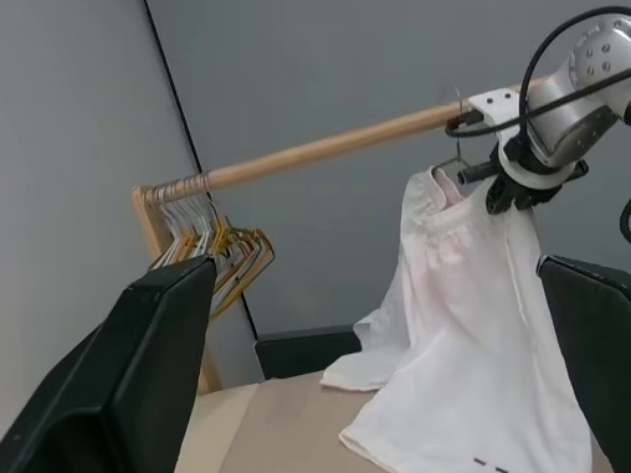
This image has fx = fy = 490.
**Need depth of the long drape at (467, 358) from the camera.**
The distance between the camera and the long drape at (467, 358) comes out to 0.520m.

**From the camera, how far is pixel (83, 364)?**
The distance between the camera and pixel (83, 364) comes out to 0.066m.

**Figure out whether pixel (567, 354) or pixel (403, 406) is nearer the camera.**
Between pixel (403, 406) and pixel (567, 354), the lens is nearest to pixel (567, 354).

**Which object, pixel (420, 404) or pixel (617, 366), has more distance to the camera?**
Of pixel (420, 404) and pixel (617, 366), the camera is farther from pixel (420, 404).

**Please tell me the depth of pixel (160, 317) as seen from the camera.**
The distance from the camera to pixel (160, 317) is 0.073m.

